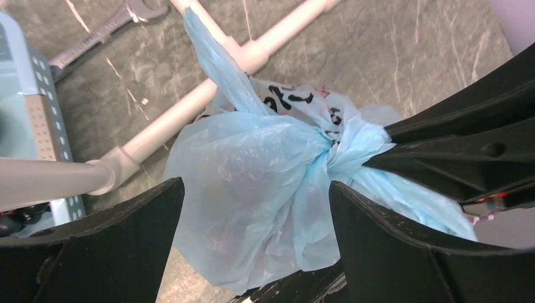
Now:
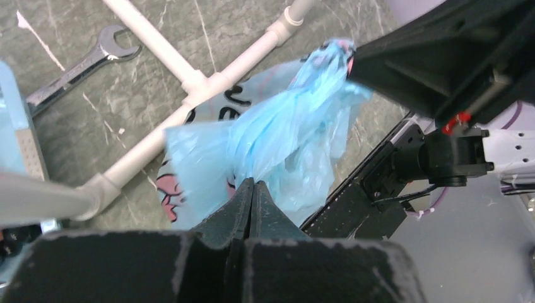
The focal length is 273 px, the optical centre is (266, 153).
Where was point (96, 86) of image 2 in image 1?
[120, 50]
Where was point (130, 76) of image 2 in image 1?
[157, 41]
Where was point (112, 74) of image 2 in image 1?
[138, 38]
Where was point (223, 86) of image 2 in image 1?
[258, 57]
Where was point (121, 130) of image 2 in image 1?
[144, 101]
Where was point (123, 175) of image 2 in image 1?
[142, 150]
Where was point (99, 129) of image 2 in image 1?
[122, 98]
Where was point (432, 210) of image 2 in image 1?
[491, 218]
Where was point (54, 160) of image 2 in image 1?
[76, 128]
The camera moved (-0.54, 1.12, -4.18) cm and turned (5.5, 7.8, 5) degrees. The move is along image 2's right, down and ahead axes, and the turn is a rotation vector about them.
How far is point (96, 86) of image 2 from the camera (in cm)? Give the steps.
Match in image 1: (120, 50)
Lens distortion: small
With the camera's turn undone = (120, 50) rotated by (-5.5, -7.8, -5) degrees = (66, 87)
Disparity in x = 66 - 96 = -30 px
Pixels from centre = 66 - 266 = -200 px
Depth = (focal length * move right - pixels from centre * move ahead) / disparity = (273 * (-0.54) - (-200) * (-4.18)) / (-30) = (-147.42 - 836) / (-30) = -983.42 / (-30) = 32.8 cm
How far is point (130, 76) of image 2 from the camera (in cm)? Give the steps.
Match in image 1: (157, 41)
Lens distortion: small
With the camera's turn undone = (157, 41) rotated by (-5.5, -7.8, -5) degrees = (107, 76)
Disparity in x = 107 - 130 = -23 px
Pixels from centre = 107 - 266 = -159 px
Depth = (focal length * move right - pixels from centre * move ahead) / disparity = (273 * (-0.54) - (-159) * (-4.18)) / (-23) = (-147.42 - 664.62) / (-23) = -812.04 / (-23) = 35.3 cm
